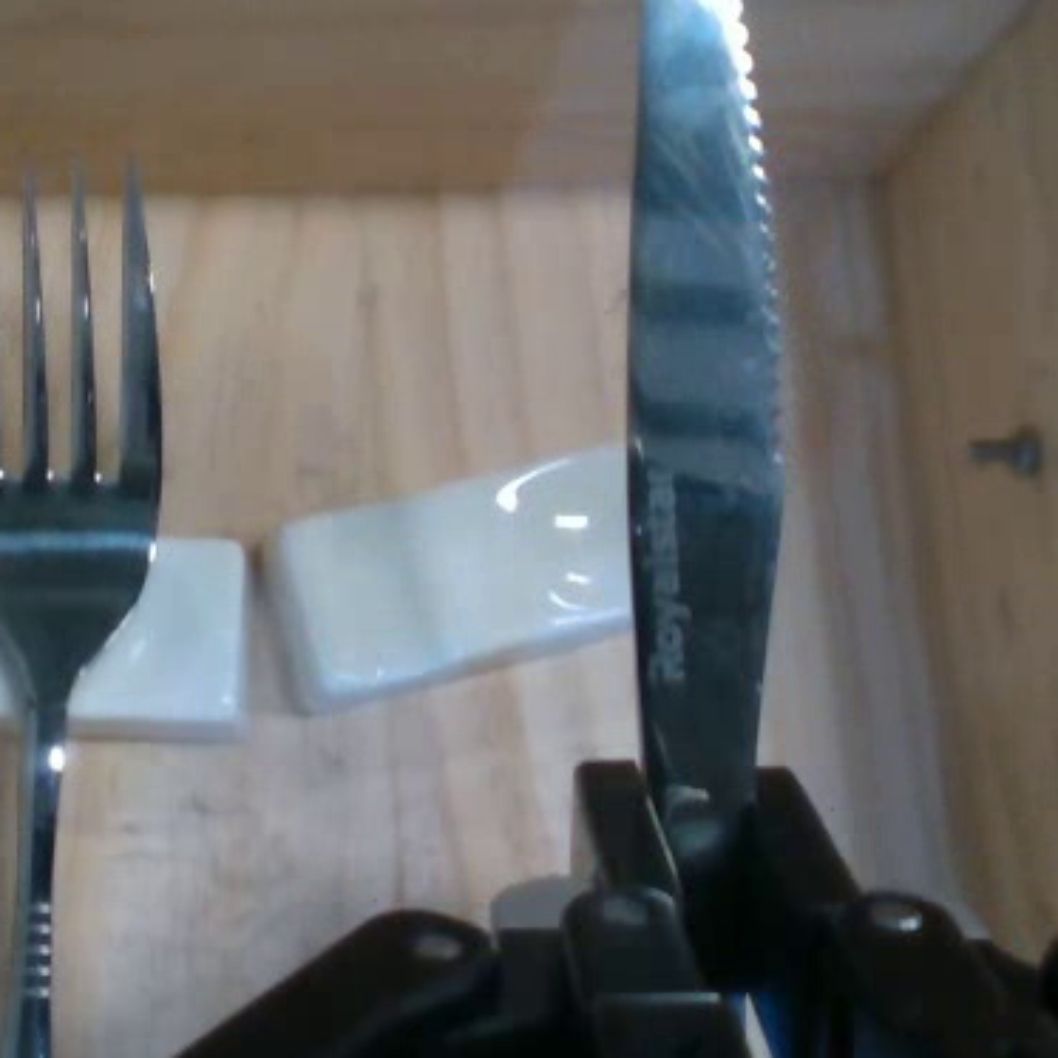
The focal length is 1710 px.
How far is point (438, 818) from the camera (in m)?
0.294
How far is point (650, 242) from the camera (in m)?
0.169
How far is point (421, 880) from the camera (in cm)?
29.2
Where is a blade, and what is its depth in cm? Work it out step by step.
Location: (707, 418)
Edges: (628, 363), (781, 363)
Size in pixels = 781 - 628 = 153 px
Physical size: about 1.5 cm
Distance from the camera = focal length * physical size / size in pixels = 1710 * 1.5 / 153 = 16.8 cm
